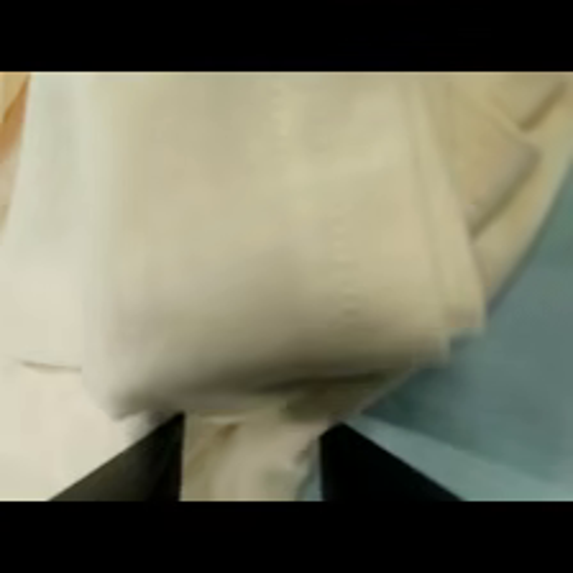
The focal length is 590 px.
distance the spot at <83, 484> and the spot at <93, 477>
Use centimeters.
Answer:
Approximately 0.4 centimeters.
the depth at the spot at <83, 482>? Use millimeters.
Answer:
141 millimeters from the camera.
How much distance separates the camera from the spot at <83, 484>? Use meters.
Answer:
Estimated at 0.140 meters.
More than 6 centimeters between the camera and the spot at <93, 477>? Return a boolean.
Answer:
True
